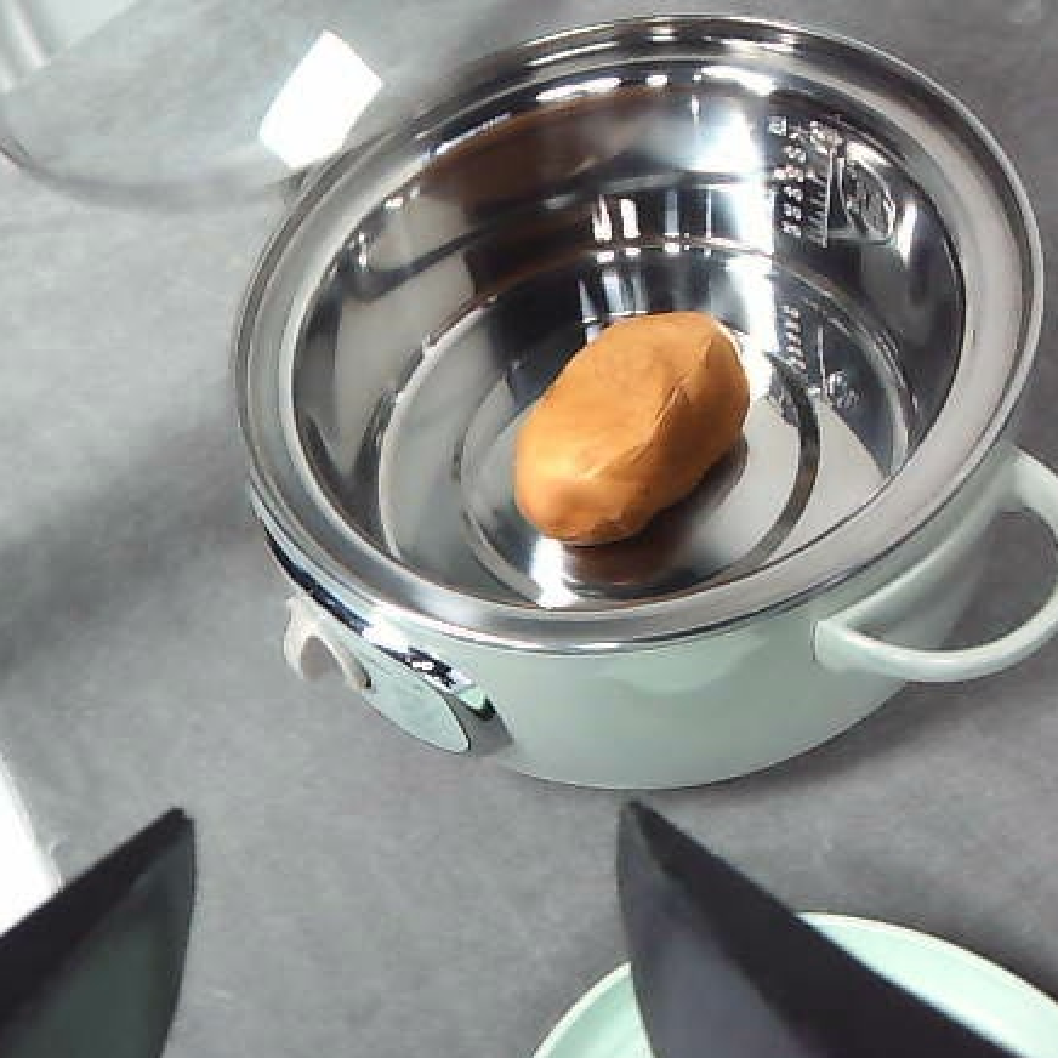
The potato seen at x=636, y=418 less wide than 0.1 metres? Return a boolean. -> True
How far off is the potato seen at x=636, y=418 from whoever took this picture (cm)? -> 34.7 centimetres, roughly.
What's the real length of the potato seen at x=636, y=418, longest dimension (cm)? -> Roughly 8.7 centimetres at its longest.
